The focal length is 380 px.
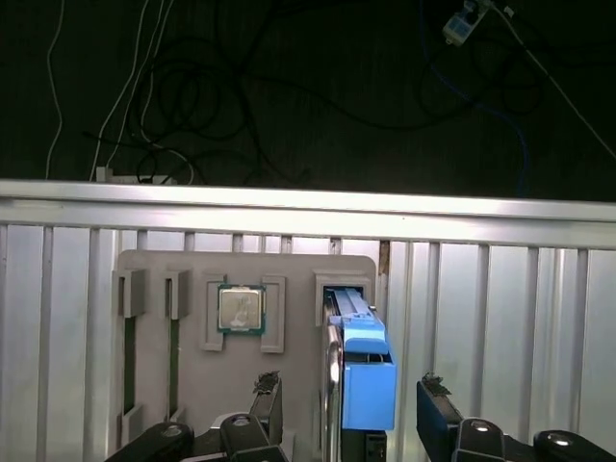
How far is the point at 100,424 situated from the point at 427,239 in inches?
12.29

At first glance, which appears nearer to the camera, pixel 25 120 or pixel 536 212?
pixel 536 212

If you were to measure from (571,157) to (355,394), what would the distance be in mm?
1277

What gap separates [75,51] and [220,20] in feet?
1.538

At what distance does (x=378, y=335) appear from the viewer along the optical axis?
151mm

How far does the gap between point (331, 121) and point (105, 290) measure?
0.939 metres

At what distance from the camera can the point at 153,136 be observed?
1.160 metres

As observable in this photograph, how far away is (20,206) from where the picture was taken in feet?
1.036

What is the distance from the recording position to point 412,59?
1125mm

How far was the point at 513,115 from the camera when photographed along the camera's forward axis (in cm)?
112.2

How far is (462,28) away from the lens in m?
1.103

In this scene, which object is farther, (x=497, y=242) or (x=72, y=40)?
(x=72, y=40)

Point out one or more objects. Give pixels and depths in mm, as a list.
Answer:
- matte grey holder plate [299, 270]: 302 mm
- ribbed aluminium table [500, 290]: 307 mm
- square processor chip [242, 310]: 291 mm
- disk [365, 370]: 150 mm

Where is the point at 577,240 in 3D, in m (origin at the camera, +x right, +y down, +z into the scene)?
(0.217, 0.004, 0.304)

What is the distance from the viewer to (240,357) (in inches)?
11.94

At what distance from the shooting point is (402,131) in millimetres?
1132

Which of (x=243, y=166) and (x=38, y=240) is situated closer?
(x=38, y=240)

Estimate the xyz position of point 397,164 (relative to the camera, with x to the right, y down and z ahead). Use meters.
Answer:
(0.266, -0.214, 1.135)
